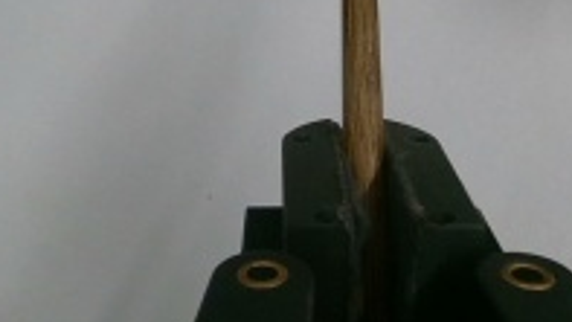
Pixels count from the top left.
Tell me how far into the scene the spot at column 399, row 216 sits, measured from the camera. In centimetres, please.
8.4 centimetres
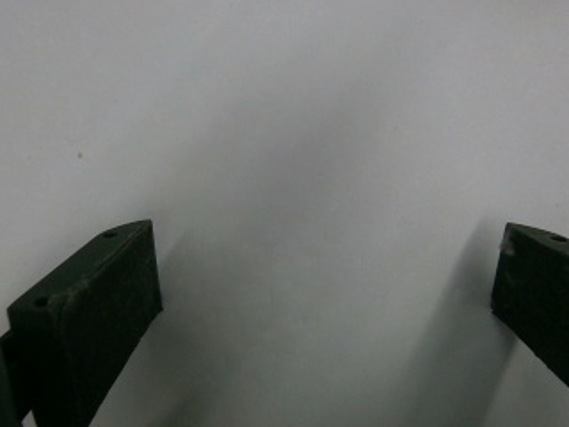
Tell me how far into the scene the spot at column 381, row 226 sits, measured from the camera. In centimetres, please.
10.3 centimetres
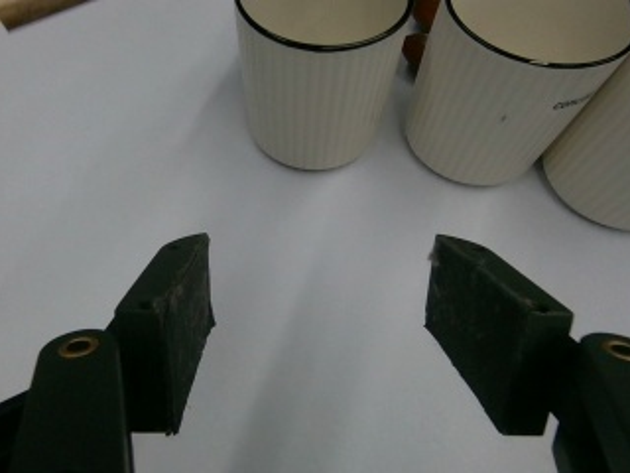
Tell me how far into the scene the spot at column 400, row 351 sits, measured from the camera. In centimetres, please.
22.6 centimetres
